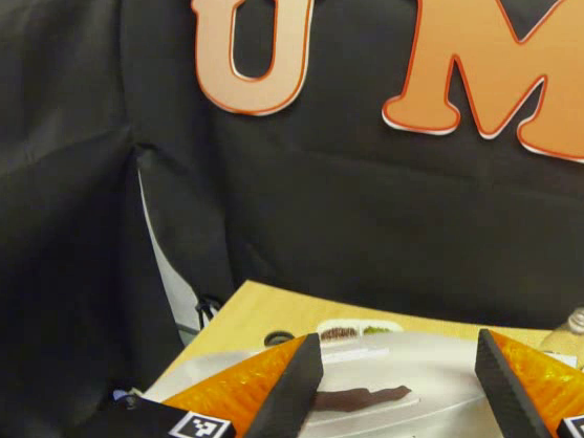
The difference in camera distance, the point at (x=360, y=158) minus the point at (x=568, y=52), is 25 cm.
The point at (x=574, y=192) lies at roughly 39 cm from the camera.
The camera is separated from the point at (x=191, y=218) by 90 cm.
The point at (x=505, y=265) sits 51 cm from the camera.
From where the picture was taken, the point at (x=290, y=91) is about 54 cm away.
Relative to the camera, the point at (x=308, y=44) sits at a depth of 48 cm.
